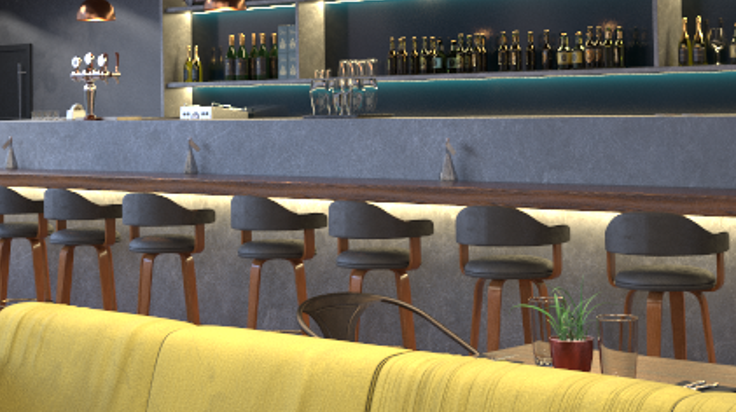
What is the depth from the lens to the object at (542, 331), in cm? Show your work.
Edges: (538, 297), (543, 366)
True span across the view ~ 18.8 cm
Apparent span = sqrt((543 - 538)**2 + (366 - 297)**2) = 69 px
Focal length ~ 1550 px
Depth = focal length * true span / apparent span = 1550 * 18.8 / 69 = 422.3 cm
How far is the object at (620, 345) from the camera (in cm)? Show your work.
Edges: (618, 313), (618, 376)
True span across the view ~ 15.4 cm
Apparent span = 376 - 313 = 63 px
Depth = focal length * true span / apparent span = 1550 * 15.4 / 63 = 378.9 cm
